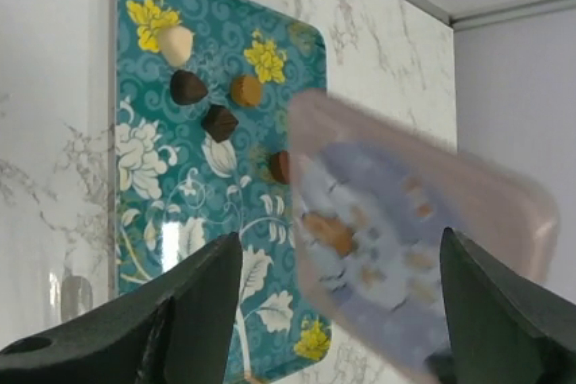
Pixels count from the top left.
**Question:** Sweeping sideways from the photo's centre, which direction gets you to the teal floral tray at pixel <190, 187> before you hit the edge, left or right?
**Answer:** left

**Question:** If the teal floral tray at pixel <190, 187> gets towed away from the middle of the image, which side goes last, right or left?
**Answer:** right

